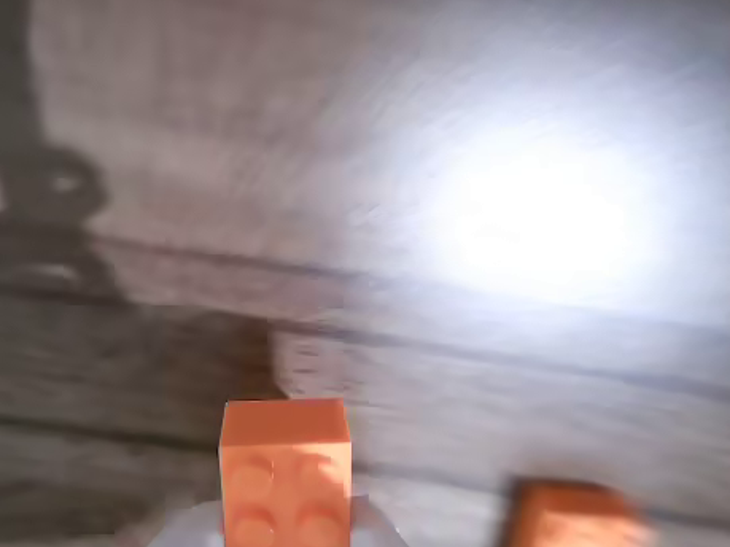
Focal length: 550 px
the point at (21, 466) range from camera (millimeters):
86
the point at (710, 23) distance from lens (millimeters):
91
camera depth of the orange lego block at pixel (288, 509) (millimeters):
79
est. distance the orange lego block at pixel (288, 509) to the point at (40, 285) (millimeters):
52
